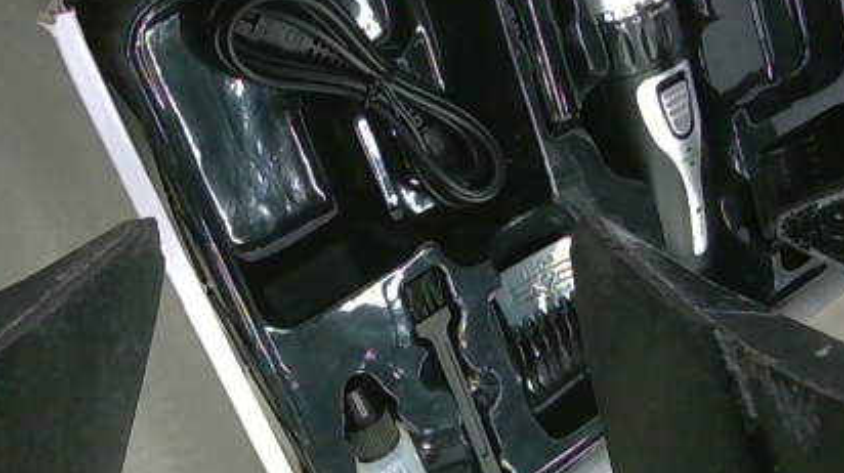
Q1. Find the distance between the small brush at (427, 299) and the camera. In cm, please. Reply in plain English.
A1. Roughly 23.8 cm from the viewpoint.

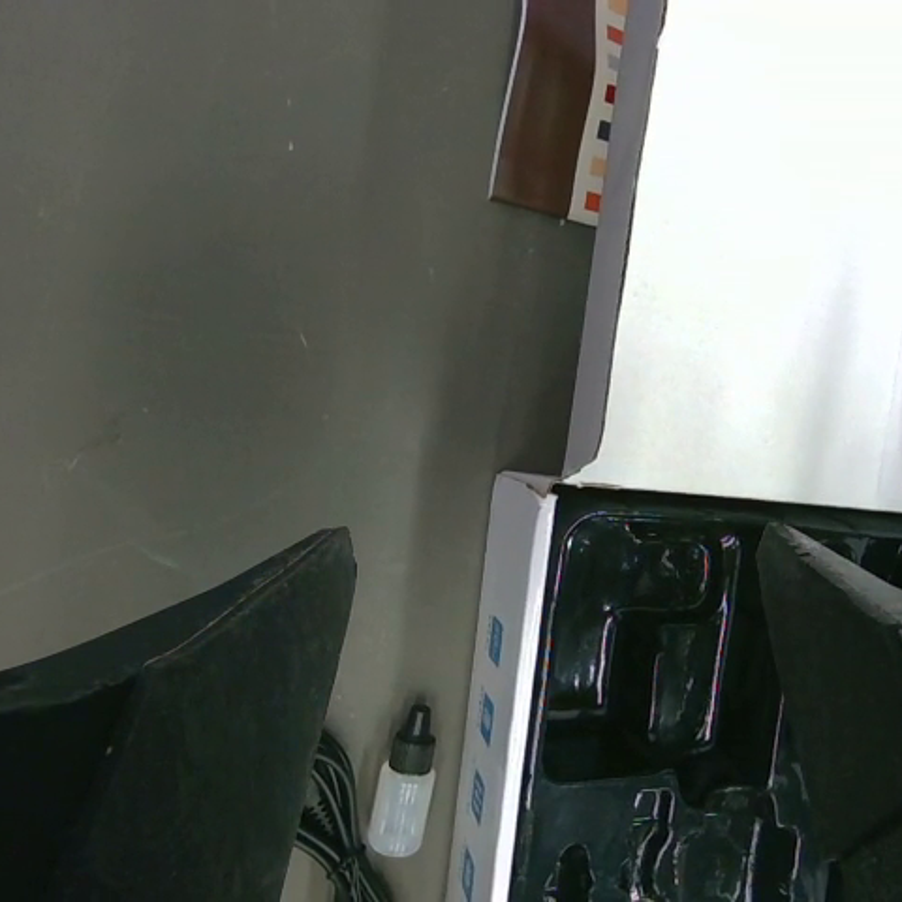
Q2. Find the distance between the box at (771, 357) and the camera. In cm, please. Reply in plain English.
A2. Roughly 25.7 cm from the viewpoint.

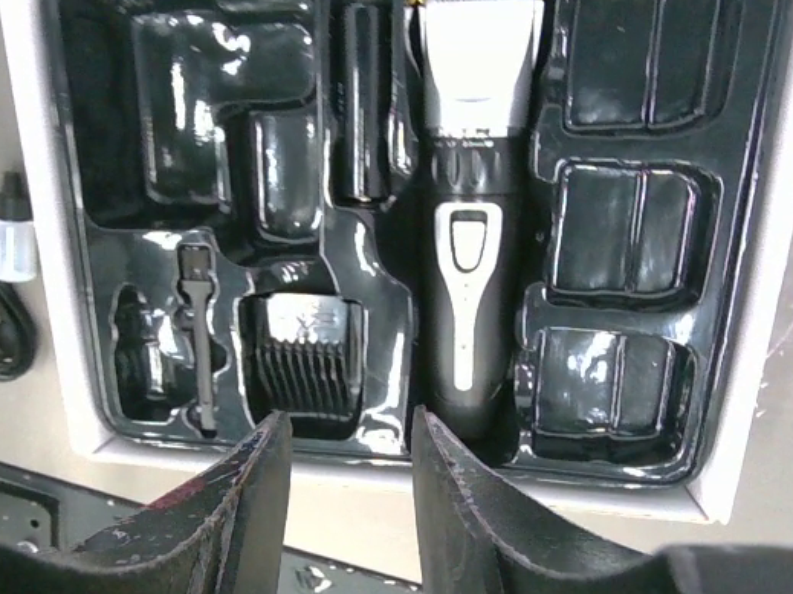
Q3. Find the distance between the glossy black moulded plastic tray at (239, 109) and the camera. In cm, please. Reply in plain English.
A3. Roughly 25.1 cm from the viewpoint.

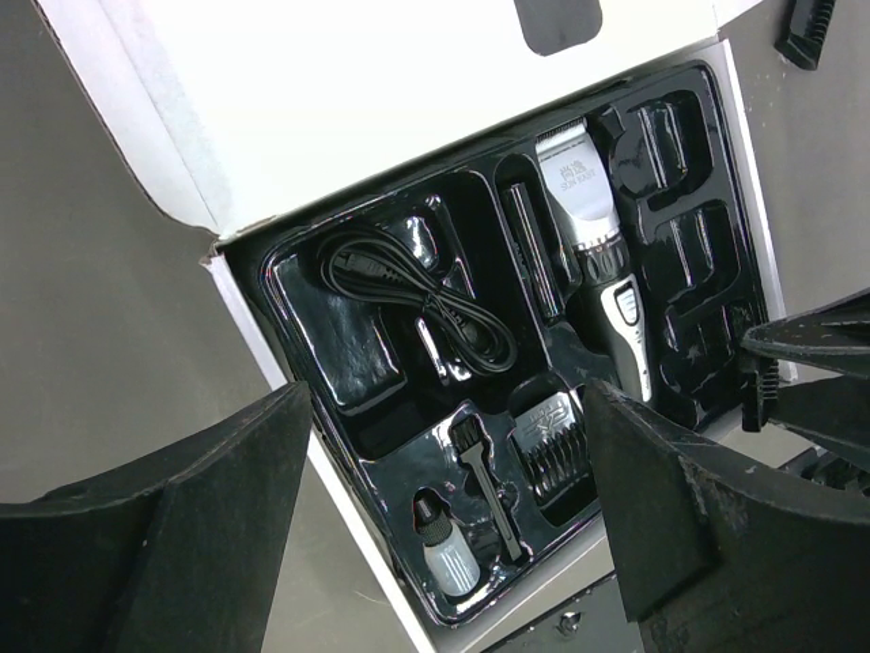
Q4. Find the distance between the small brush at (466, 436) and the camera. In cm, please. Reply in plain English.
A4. Roughly 24.0 cm from the viewpoint.

